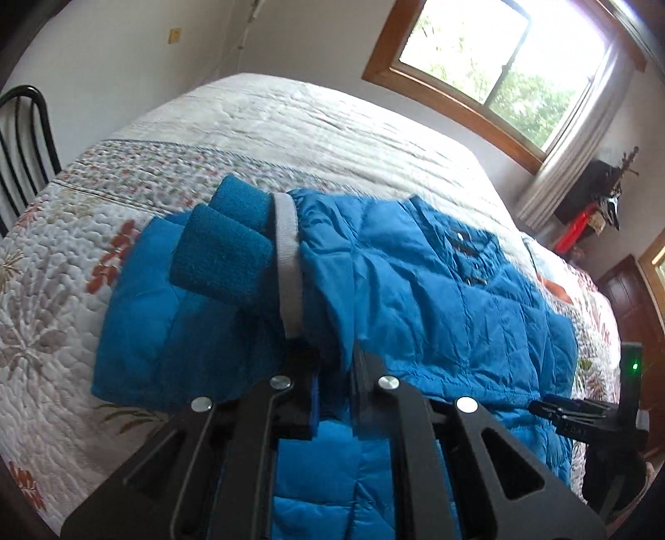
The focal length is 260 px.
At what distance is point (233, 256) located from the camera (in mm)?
102

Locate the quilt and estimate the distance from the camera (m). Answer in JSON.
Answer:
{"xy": [291, 121], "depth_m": 0.497}

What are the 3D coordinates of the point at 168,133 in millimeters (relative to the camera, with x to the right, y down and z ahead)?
(-318, -269, 361)

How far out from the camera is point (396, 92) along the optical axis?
1.261 m

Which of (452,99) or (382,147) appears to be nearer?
(382,147)

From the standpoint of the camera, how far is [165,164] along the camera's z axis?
30.5cm

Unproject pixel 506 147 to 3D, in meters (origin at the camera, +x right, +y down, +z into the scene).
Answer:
(1.226, -0.895, 1.349)

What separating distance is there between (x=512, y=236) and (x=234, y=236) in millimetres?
622

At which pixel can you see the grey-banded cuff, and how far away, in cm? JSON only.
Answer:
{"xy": [227, 245], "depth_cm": 10.1}

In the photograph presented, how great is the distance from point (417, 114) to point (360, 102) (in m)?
0.842

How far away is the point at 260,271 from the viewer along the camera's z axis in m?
0.105

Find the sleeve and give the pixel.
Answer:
(328, 266)

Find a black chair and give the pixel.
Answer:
(23, 137)

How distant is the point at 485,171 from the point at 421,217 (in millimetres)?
1675

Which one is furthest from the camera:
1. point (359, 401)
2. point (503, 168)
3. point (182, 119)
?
point (503, 168)

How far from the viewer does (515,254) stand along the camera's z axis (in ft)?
1.474

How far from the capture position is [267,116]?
1.588 feet

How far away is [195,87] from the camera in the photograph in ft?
3.477

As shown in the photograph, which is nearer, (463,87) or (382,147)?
(382,147)

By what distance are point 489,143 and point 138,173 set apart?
1.904 meters

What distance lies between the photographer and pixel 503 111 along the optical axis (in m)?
1.234
